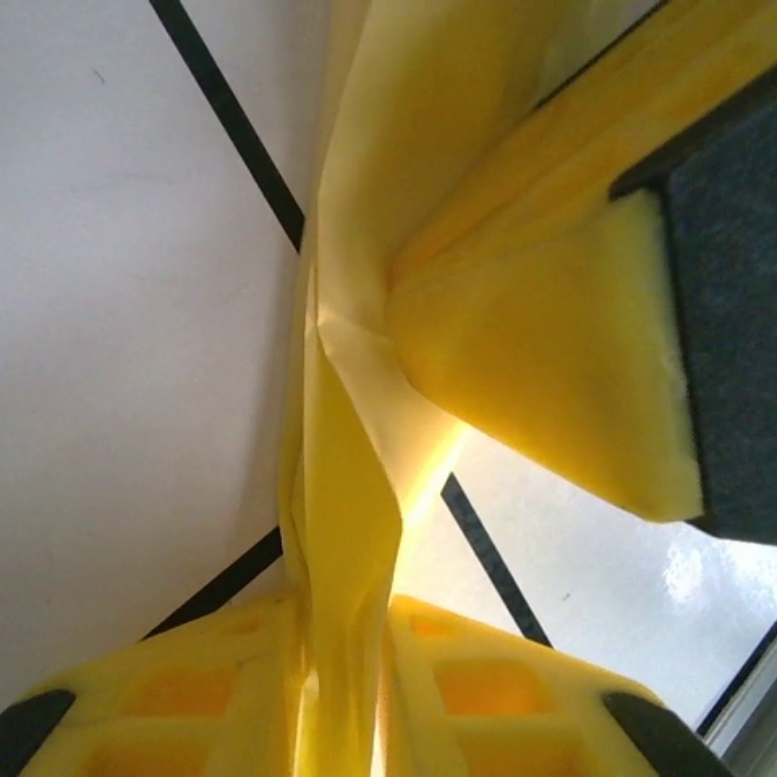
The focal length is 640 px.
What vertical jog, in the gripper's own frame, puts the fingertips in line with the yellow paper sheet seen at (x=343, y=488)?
Up 19 millimetres.

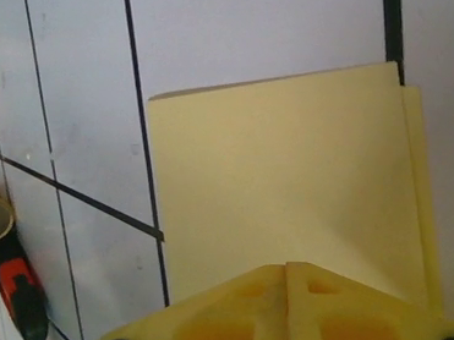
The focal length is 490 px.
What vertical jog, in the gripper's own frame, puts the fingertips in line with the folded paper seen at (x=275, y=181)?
Up 4 millimetres.

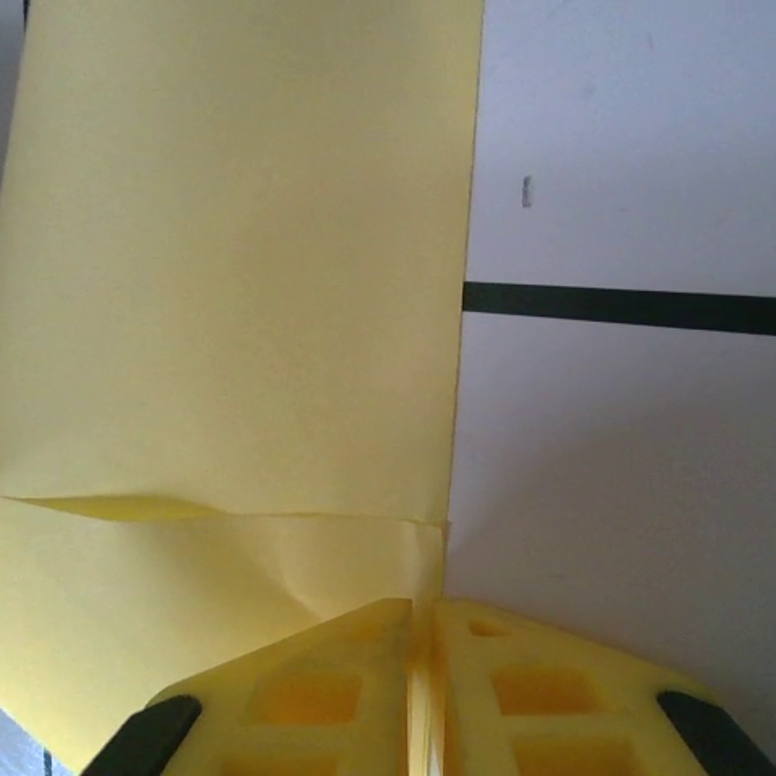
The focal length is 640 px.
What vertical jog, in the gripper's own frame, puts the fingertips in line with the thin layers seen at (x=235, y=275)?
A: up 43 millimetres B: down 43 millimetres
A

